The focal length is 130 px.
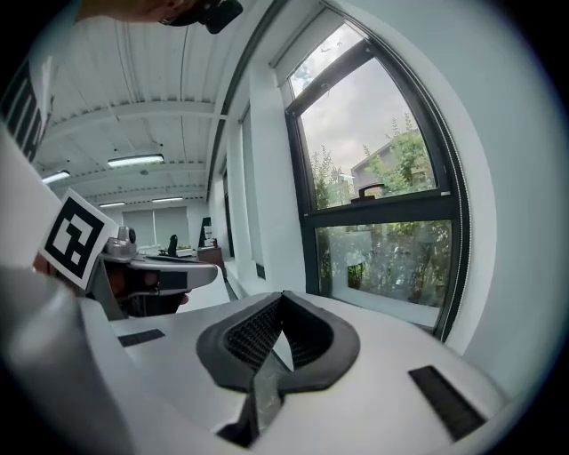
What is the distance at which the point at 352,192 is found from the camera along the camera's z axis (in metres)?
0.623

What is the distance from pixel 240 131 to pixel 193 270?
6.656ft

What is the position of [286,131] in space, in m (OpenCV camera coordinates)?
(0.029, -0.670, 0.836)

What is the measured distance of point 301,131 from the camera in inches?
32.56

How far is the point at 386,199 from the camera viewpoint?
0.432m

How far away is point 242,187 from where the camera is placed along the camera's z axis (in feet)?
5.116

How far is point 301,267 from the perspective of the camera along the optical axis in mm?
822

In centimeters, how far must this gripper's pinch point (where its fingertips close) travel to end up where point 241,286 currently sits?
154.6

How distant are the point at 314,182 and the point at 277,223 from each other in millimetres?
362

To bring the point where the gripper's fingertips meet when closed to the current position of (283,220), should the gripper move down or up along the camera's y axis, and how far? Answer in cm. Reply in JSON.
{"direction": "up", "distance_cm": 8.3}

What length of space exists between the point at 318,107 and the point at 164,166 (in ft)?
12.246

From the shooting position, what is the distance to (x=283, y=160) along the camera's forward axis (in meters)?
0.801

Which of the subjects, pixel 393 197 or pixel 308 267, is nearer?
pixel 393 197

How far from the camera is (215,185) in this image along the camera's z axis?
9.921 ft

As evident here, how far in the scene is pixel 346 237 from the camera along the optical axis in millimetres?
745

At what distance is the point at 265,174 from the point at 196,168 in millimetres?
3309

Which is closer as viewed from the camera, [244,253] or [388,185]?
[388,185]

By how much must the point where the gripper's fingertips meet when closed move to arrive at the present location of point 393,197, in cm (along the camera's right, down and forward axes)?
(41.2, -15.7, 30.1)

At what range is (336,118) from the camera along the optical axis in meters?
0.608

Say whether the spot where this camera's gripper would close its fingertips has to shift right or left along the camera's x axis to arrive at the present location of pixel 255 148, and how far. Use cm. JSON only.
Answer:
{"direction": "left", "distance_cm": 15.8}

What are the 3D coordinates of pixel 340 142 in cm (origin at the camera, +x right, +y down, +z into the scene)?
(31.4, -45.0, 62.6)

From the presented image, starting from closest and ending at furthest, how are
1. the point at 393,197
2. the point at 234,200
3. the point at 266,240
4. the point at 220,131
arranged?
the point at 393,197 → the point at 266,240 → the point at 234,200 → the point at 220,131

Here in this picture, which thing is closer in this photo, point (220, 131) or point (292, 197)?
point (292, 197)

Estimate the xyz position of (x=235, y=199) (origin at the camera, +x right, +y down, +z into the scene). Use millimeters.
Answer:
(-556, -312, 1517)

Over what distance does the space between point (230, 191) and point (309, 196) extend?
3.539 ft

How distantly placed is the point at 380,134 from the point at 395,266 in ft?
1.998

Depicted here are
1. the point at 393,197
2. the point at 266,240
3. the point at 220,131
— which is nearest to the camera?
the point at 393,197
